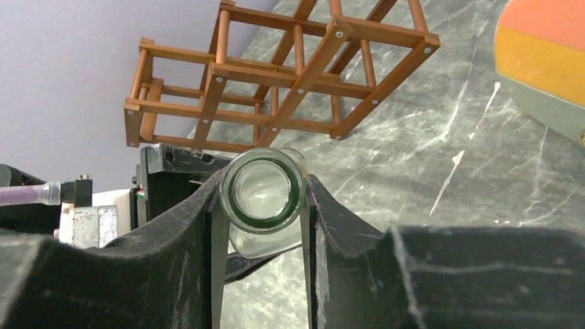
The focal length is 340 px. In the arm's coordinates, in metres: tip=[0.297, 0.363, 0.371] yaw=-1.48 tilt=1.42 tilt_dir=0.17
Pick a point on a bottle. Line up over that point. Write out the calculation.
Bottle: at (262, 180)
Going straight down, the gripper lands at: (268, 182)
Offset right in the picture ≈ 0.009 m
Offset up in the picture ≈ -0.009 m
Picture right, in the arm's axes = (cos(yaw), sin(yaw)) = (cos(-1.48), sin(-1.48)) = (0.091, -0.996)
Picture up, in the arm's axes = (-sin(yaw), cos(yaw)) = (0.996, 0.091)
Move = offset right * picture right + offset up * picture up = 0.009 * (0.091, -0.996) + (-0.009) * (0.996, 0.091) = (-0.008, -0.010) m
Goal = tip + move = (0.297, 0.363) + (-0.008, -0.010) = (0.289, 0.353) m
Distance to move = sqrt((-0.008)^2 + (-0.010)^2) = 0.013 m
Lined up already (within 0.02 m)? 0.013 < 0.02, so yes
